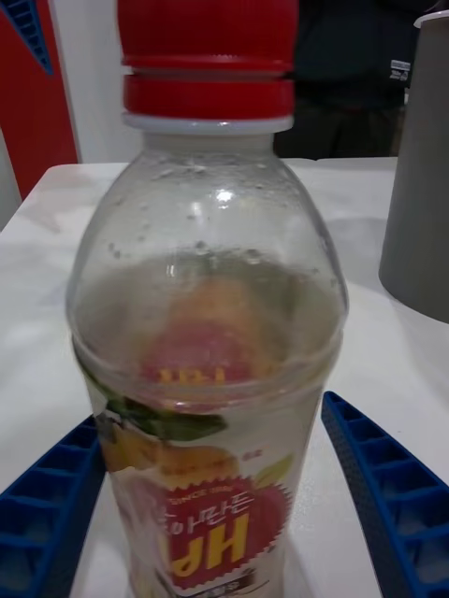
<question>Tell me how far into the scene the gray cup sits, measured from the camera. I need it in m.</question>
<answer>0.331 m</answer>
